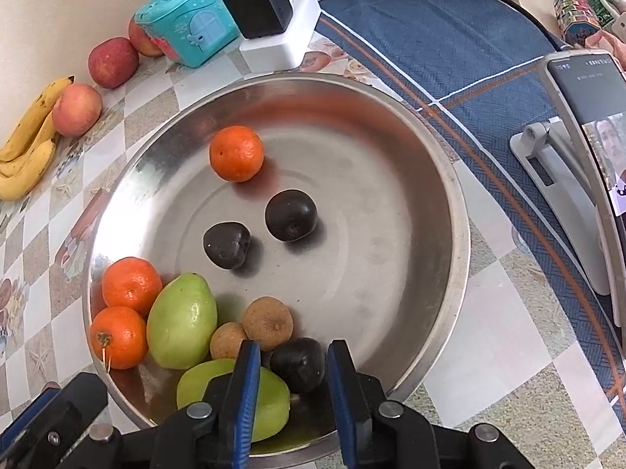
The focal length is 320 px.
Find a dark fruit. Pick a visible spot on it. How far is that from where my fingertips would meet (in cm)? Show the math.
Where the fingertips would meet: pixel (293, 356), depth ≈ 12.9 cm
Dark fruit: pixel (299, 363), depth ≈ 14.0 cm
Forward = object depth - fingertip depth = 14.0 - 12.9 = 1.1 cm
Right of the fingertips ≈ 0.3 cm
Down from the fingertips ≈ 0.7 cm
Straight-line distance = √(forward² + right² + down²) = √(1.1² + 0.3² + 0.7²) = 1.3 cm
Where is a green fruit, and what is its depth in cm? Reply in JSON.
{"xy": [182, 322], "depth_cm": 15.4}
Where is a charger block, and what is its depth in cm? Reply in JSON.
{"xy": [279, 31], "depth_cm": 21.1}
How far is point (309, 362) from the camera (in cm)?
14.2
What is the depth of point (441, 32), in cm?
20.3
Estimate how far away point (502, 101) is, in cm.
16.7
